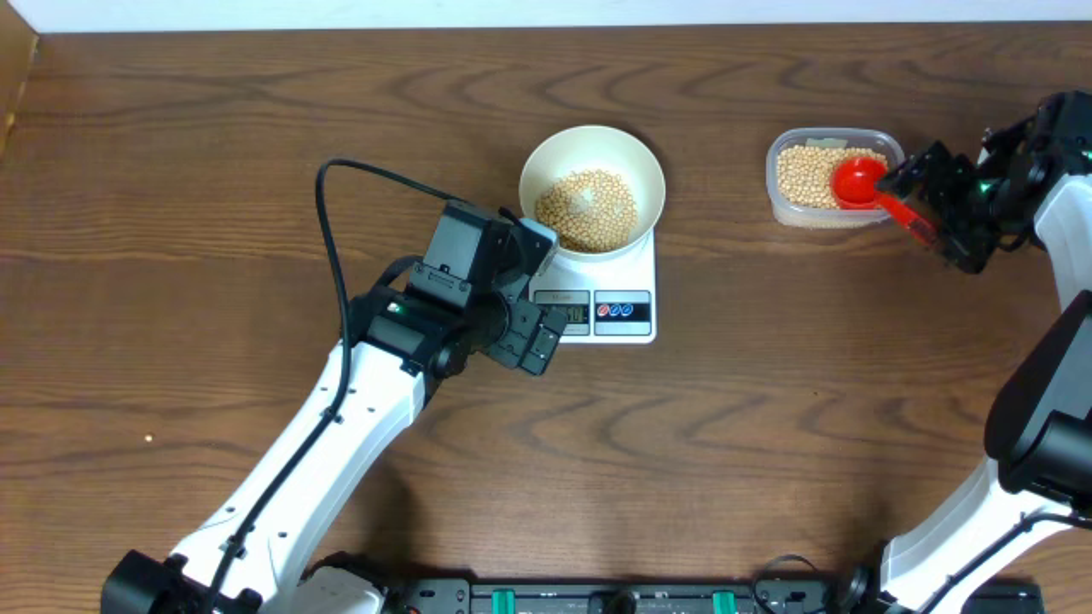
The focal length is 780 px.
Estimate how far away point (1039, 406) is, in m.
0.487
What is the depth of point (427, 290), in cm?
59.4
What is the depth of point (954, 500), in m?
0.608
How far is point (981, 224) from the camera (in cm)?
75.9
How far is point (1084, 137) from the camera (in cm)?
68.1
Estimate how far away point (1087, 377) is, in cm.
47.6
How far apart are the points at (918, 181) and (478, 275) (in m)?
0.494
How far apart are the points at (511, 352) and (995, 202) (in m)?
0.479
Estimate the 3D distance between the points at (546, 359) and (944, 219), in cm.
43.5
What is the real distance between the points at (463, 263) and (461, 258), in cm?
0.4
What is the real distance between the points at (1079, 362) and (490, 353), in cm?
44.8
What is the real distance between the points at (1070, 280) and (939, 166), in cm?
28.6
